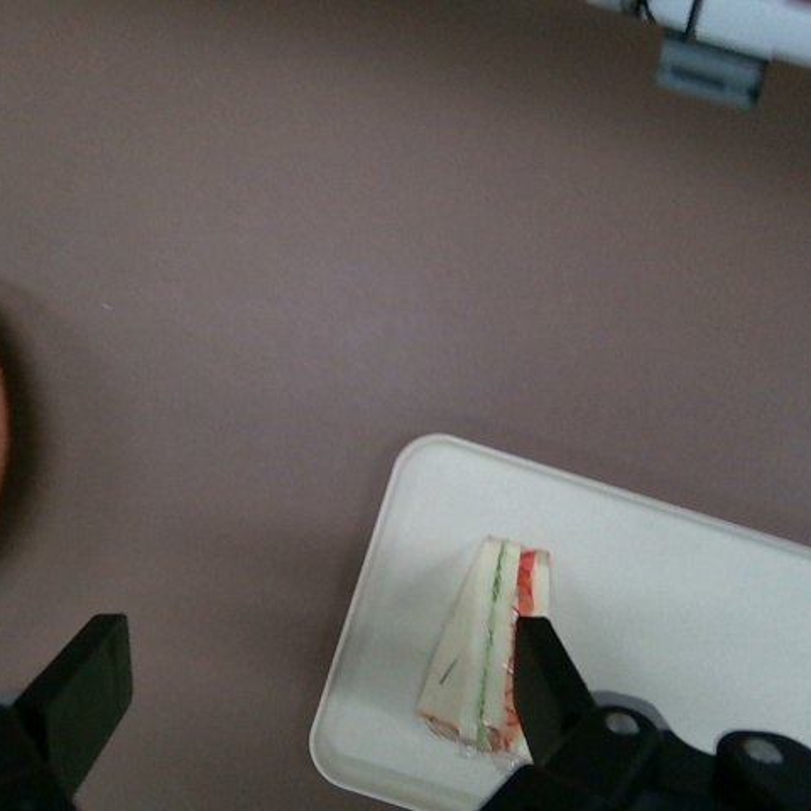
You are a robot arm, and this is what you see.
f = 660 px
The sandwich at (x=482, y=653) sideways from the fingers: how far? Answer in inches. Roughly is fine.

Right: 3 inches.

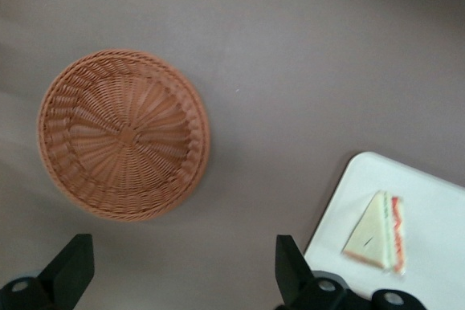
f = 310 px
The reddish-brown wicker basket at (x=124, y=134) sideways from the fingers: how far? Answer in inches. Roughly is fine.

Left: 6 inches.

